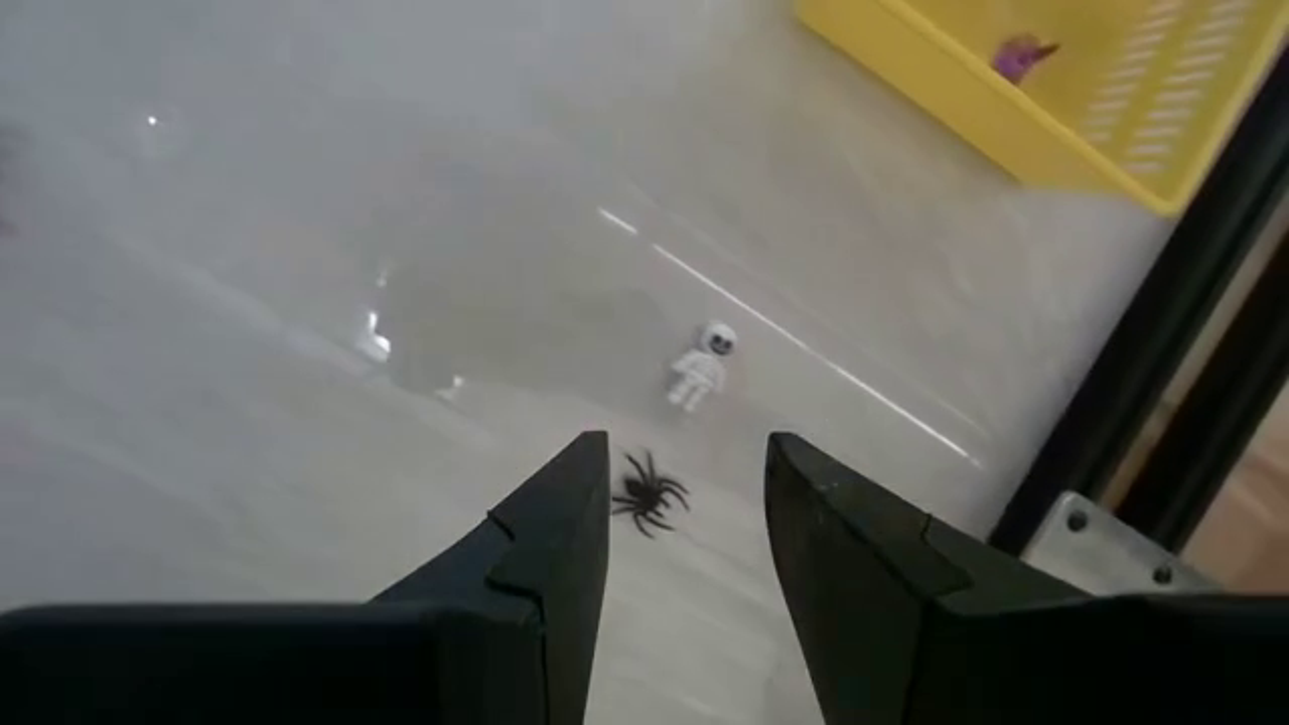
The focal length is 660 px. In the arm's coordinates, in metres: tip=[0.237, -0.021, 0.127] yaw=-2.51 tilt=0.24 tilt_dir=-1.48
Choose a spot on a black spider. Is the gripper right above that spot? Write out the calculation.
Black spider: at (651, 486)
Where the gripper would land: (623, 354)
Gap right in the picture ≈ 0.012 m
Gap up in the picture ≈ -0.052 m
Picture right, in the arm's axes = (cos(yaw), sin(yaw)) = (cos(-2.51), sin(-2.51)) = (-0.807, -0.590)
Picture up, in the arm's axes = (-sin(yaw), cos(yaw)) = (0.590, -0.807)
Move = gap right × picture right + gap up × picture up = 0.012 × (-0.807, -0.590) + (-0.052) × (0.590, -0.807) = (-0.040, 0.035) m
Target = tip + move = (0.237, -0.021) + (-0.040, 0.035) = (0.197, 0.014) m
Distance to move = √((-0.040)² + 0.035²) = 0.053 m
Lined up (within 0.02 m)? 0.053 ≥ 0.02, so no
